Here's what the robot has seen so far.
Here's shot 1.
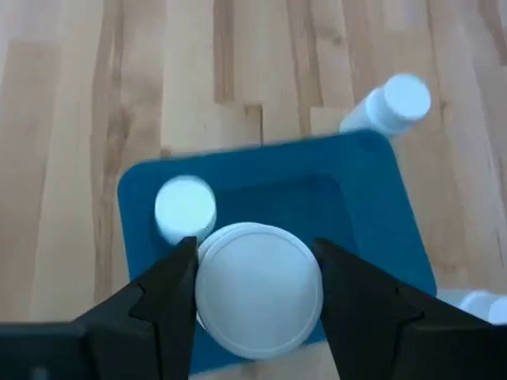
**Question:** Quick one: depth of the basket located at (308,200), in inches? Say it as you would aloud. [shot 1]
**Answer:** twelve inches

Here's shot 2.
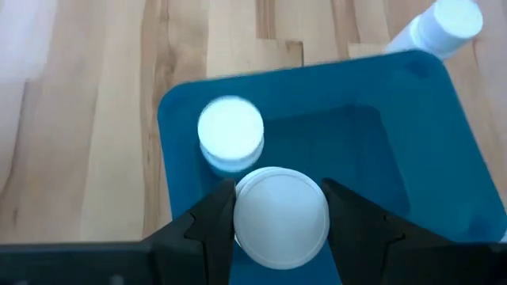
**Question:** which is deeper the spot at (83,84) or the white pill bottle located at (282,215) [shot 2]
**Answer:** the spot at (83,84)

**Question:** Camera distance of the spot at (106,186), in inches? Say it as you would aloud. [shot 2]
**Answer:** eight inches

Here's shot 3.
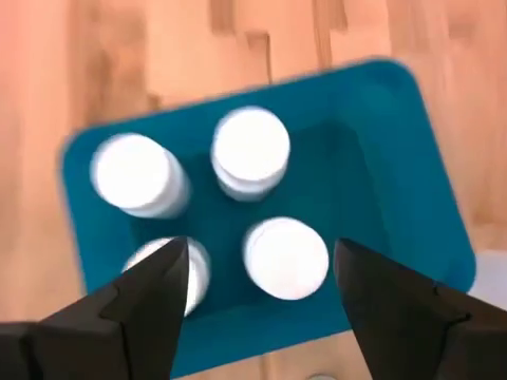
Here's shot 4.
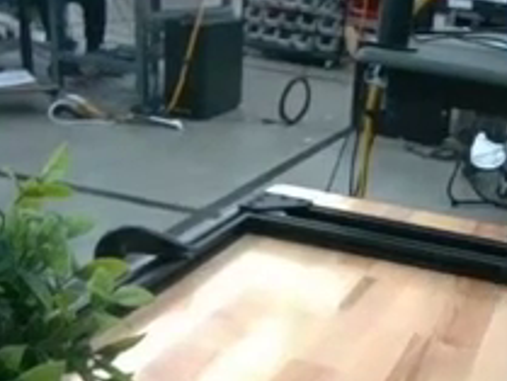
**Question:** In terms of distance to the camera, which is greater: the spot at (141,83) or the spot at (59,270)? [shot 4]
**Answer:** the spot at (141,83)

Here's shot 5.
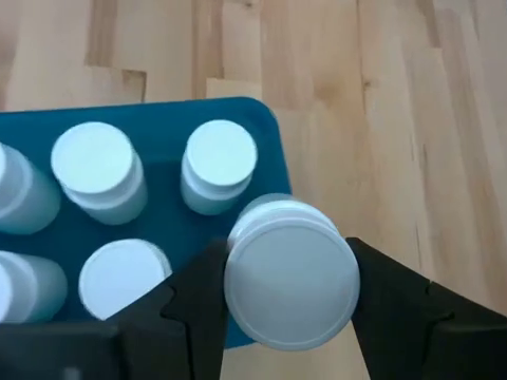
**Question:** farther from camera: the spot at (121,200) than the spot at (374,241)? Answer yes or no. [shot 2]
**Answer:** yes

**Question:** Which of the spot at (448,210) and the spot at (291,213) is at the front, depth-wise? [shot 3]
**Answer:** the spot at (448,210)

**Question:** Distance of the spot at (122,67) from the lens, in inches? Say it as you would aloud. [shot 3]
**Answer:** nine inches

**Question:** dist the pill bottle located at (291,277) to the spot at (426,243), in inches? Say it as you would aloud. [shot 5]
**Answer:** nine inches

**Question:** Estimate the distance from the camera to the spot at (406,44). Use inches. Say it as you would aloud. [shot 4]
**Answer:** forty-nine inches

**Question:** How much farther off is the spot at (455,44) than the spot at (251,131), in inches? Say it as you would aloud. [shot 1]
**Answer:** three inches

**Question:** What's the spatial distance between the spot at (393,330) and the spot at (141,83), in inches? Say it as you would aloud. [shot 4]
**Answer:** one hundred forty-nine inches

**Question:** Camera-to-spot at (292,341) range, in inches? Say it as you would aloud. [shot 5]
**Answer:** three inches

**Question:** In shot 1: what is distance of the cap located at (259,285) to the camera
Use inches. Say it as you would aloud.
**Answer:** four inches

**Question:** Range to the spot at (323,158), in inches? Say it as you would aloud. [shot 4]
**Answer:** one hundred fifty-five inches

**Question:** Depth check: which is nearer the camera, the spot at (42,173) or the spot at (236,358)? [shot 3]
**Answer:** the spot at (236,358)

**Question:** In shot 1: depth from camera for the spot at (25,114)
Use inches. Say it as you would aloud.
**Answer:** ten inches

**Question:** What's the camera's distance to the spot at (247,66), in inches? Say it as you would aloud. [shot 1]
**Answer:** twelve inches

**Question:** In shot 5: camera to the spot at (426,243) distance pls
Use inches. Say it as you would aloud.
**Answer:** eleven inches

